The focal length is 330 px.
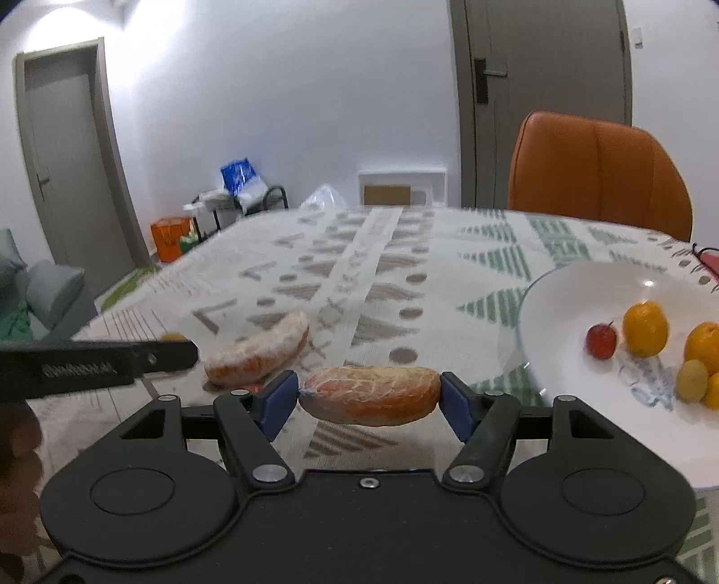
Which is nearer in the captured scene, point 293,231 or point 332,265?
point 332,265

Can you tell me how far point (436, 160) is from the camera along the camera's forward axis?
4.997 ft

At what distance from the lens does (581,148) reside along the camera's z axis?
0.56m

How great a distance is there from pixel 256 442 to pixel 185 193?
246.4 cm

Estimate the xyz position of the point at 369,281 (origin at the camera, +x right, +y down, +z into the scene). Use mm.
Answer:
(0, -14, 303)

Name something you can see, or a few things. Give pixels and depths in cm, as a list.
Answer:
- plastic-wrapped orange segment (370, 395): 12.0 cm
- small red fruit (600, 341): 18.2 cm

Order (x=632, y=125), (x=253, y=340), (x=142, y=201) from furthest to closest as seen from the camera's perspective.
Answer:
1. (x=142, y=201)
2. (x=632, y=125)
3. (x=253, y=340)

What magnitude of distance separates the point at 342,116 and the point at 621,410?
67.74 inches

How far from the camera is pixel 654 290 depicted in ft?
0.66

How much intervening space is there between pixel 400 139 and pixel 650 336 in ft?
5.16

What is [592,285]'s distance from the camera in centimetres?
21.8

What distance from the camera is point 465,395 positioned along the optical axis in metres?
0.10

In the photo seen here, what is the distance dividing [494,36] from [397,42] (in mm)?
460

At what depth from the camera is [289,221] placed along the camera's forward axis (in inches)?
19.56

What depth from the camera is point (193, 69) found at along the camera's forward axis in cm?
152.0

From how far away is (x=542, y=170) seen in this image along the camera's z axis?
22.04 inches

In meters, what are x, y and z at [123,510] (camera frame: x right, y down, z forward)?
(-0.042, 0.036, 0.036)

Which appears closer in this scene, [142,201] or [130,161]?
[130,161]
